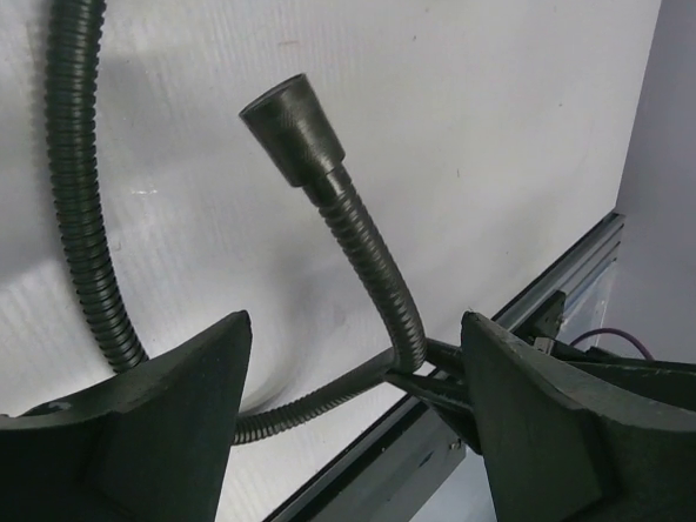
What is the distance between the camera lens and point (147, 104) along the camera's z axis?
0.549 ft

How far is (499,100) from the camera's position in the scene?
327 mm

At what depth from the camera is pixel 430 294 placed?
34.8 centimetres

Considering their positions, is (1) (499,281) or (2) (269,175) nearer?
(2) (269,175)

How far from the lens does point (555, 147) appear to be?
0.421 meters

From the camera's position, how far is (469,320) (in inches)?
5.33

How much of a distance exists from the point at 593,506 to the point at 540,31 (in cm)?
35.7

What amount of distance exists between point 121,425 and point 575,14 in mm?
429

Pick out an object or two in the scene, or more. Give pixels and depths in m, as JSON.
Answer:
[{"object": "hose", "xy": [369, 255], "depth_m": 0.145}, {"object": "metal rail", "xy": [573, 263], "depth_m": 0.570}]

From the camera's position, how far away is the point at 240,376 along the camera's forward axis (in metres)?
0.139

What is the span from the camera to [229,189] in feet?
0.662

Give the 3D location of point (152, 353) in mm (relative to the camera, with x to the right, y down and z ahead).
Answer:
(-85, 40, 200)

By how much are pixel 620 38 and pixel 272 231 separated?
42.6 cm

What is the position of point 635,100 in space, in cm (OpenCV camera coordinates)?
(34.2, -19.0, 53.6)

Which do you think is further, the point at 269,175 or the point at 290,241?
the point at 290,241

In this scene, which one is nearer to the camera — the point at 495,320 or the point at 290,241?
the point at 290,241

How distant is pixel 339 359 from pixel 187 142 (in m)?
0.167

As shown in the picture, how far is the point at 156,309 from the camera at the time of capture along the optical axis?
0.642ft
